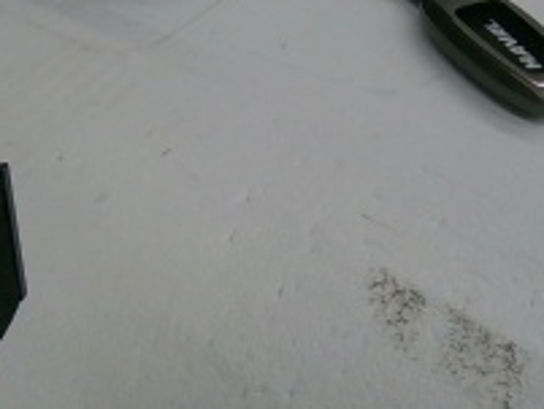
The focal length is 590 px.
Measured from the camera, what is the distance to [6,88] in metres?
0.27

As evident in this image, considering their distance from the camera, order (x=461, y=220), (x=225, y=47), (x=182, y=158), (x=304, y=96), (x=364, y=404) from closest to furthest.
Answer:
(x=364, y=404), (x=461, y=220), (x=182, y=158), (x=304, y=96), (x=225, y=47)

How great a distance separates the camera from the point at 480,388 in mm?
170

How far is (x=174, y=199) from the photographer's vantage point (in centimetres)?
22.0

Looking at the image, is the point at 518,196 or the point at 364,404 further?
the point at 518,196

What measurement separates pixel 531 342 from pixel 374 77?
0.13m

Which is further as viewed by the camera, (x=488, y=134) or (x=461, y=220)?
(x=488, y=134)

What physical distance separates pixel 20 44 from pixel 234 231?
0.565 feet

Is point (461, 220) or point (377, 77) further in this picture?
point (377, 77)

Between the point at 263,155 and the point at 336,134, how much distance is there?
32 mm

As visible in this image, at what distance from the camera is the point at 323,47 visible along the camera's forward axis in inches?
11.08

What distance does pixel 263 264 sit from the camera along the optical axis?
0.20m

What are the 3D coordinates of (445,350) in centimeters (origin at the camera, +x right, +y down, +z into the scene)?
(5.0, 4.2, 17.8)

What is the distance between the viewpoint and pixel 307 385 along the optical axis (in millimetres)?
172

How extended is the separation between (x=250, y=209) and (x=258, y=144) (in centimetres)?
3.5

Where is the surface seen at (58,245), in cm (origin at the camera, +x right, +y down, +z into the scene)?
(-7.7, 1.4, 20.7)

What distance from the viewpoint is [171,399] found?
0.17 m

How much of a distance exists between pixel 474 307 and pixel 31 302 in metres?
0.14

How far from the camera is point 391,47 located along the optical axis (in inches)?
10.99

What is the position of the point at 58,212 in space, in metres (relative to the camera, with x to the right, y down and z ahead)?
(-0.081, 0.003, 0.217)

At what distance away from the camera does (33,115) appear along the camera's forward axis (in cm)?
25.5

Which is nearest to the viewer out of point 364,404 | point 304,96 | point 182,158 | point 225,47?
point 364,404

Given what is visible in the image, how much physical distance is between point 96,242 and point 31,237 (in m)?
0.03
